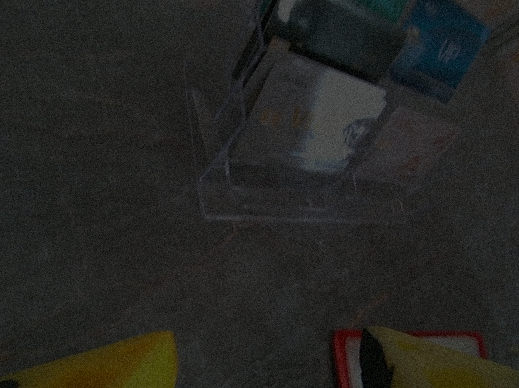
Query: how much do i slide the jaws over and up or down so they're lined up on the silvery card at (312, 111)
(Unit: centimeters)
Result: 2.4cm right, 4.0cm up
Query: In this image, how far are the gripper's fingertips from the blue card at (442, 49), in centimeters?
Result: 23.5cm
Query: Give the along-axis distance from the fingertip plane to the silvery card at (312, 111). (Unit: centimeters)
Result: 12.7cm
